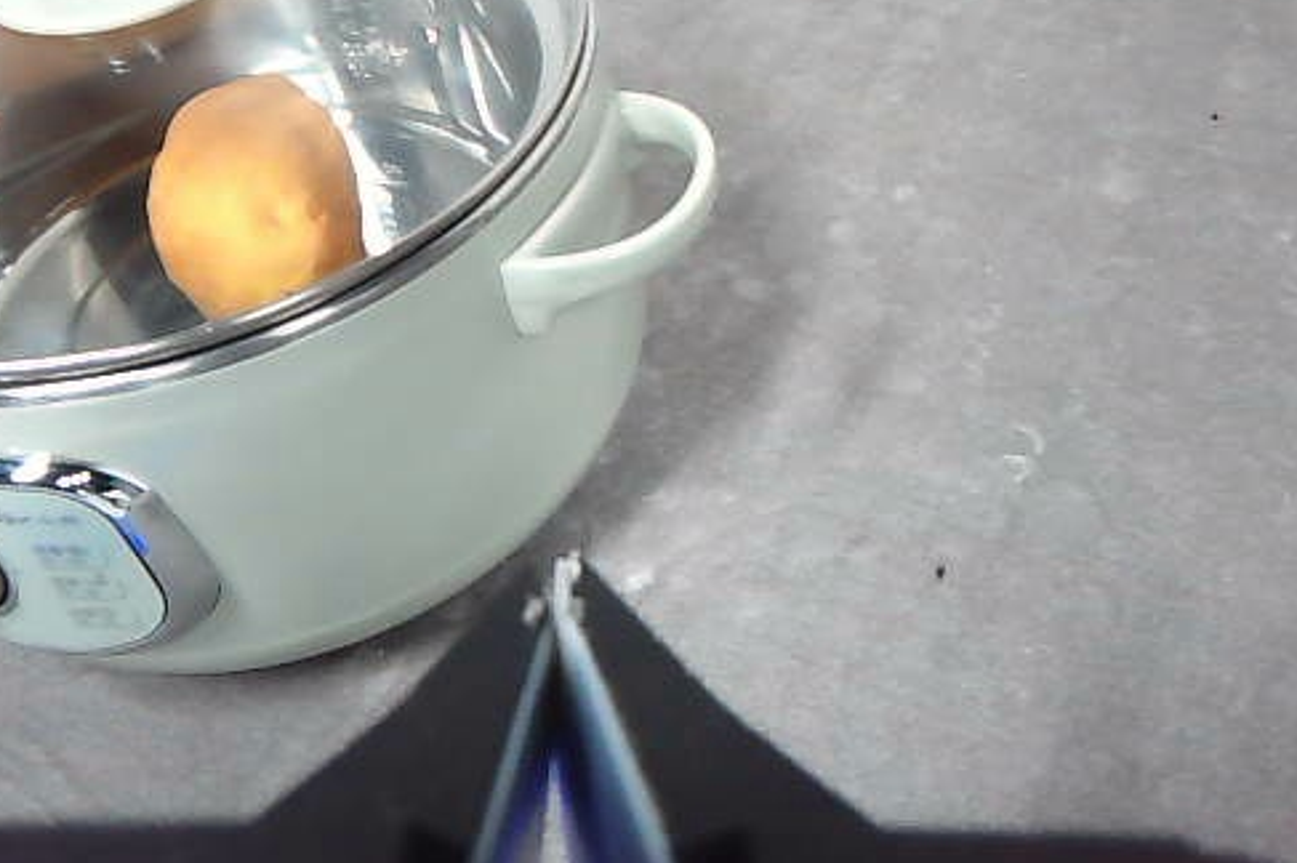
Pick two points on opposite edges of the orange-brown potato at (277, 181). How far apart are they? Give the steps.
Physical size ≈ 6.3 cm
Edges: (149, 233), (347, 154)
Apparent size = √((347 - 149)² + (233 - 154)²) = 213 px
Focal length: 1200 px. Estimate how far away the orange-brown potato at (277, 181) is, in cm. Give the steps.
Depth = focal length × physical size / apparent size = 1200 × 6.3 / 213 = 35.5 cm
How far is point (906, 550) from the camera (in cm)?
35.3
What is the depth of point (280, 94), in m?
0.373
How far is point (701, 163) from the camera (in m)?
0.293
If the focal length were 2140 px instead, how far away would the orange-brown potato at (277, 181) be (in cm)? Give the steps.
Depth = focal length × physical size / apparent size = 2140 × 6.3 / 213 = 63.3 cm
